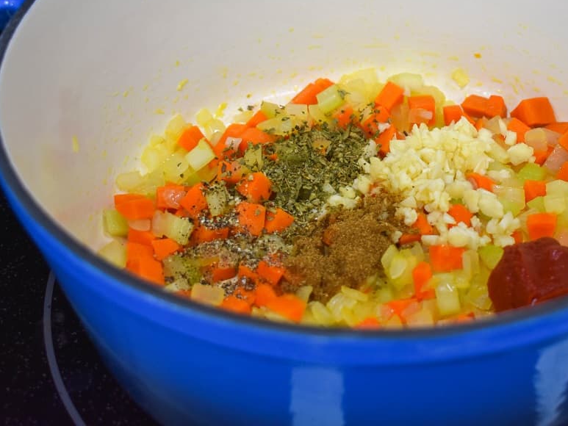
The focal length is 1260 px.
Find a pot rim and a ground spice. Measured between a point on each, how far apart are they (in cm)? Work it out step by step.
Pot rim: pixel (439, 332), depth ≈ 36.0 cm
Ground spice: pixel (342, 248), depth ≈ 50.0 cm
Offset in the image plane ≈ 3.4 cm
Depth offset = 50.0 - 36.0 = 14.0 cm
Total distance = sqrt(offset in the image plane^2 + depth offset^2) = sqrt(3.4^2 + 14.0^2) = 14.4 cm
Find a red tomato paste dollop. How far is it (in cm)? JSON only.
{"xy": [536, 274], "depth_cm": 46.3}
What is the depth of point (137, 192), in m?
0.547
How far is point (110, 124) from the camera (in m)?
0.542
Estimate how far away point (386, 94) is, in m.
0.588
